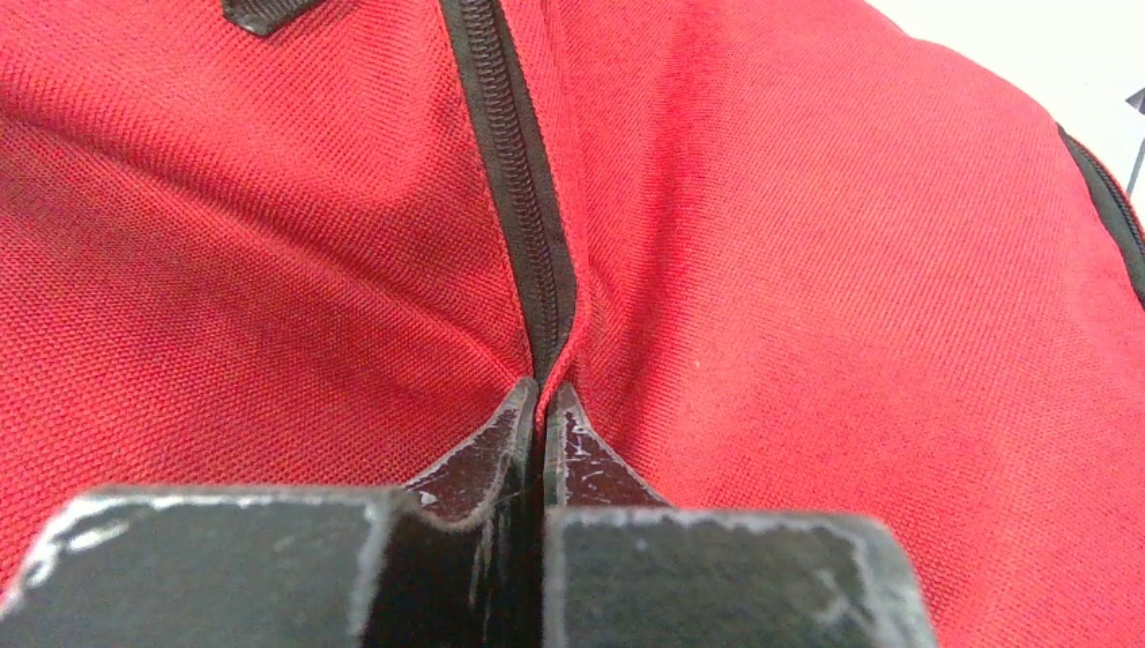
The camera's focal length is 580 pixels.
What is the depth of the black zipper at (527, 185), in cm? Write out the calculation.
Physical size ~ 1.5 cm
Endpoints: (492, 194), (551, 179)
Apparent size = sqrt((551 - 492)**2 + (194 - 179)**2) = 61 px
Depth = focal length * physical size / apparent size = 580 * 1.5 / 61 = 14.3 cm
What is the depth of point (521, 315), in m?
0.150
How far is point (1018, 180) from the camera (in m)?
0.176
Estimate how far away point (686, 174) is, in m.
0.171
